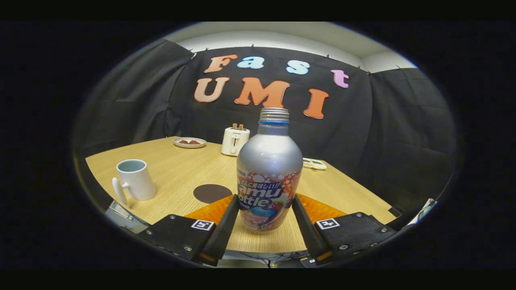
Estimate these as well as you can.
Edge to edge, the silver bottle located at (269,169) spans 6.1 cm.
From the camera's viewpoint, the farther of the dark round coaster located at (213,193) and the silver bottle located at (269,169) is the dark round coaster.
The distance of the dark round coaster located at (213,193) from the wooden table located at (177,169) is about 18.7 cm.
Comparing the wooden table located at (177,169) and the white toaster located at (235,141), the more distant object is the white toaster.
